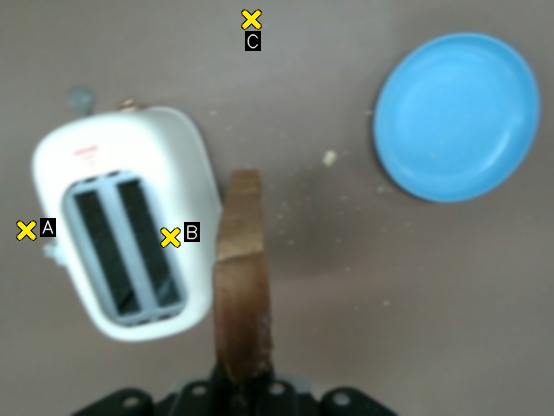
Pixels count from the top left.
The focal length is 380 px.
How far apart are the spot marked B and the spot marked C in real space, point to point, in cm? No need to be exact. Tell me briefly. Approximately 28 centimeters.
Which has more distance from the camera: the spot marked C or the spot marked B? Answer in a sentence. It would be the spot marked C.
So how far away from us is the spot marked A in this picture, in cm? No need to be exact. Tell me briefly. Somewhere near 51 centimeters.
